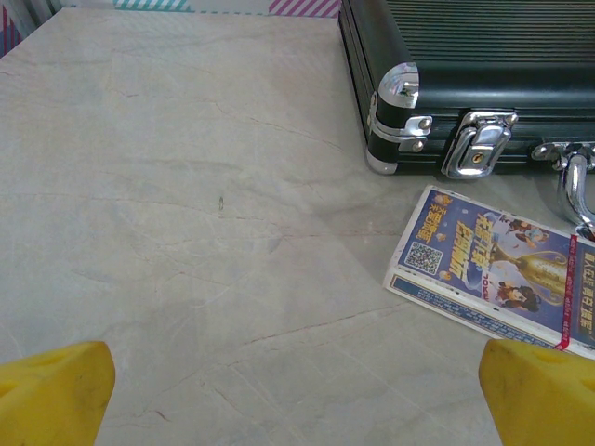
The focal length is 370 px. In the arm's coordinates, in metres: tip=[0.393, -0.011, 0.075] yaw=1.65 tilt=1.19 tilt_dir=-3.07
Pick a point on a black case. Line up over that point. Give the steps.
Black case: at (466, 84)
Spot straight below the gripper: (290, 421)
Error right in the picture ≈ 0.080 m
Error up in the picture ≈ 0.126 m
Picture right, in the arm's axes = (cos(yaw), sin(yaw)) = (cos(1.65), sin(1.65)) = (-0.079, 0.997)
Picture up, in the arm's axes = (-sin(yaw), cos(yaw)) = (-0.997, -0.079)
Move = error right * picture right + error up * picture up = 0.080 * (-0.079, 0.997) + 0.126 * (-0.997, -0.079) = (-0.132, 0.070) m
New position = tip + move = (0.393, -0.011) + (-0.132, 0.070) = (0.261, 0.059) m
Distance to move = sqrt((-0.132)^2 + 0.070^2) = 0.149 m
Lined up already (within 0.02 m)? 0.149 >= 0.02, so no
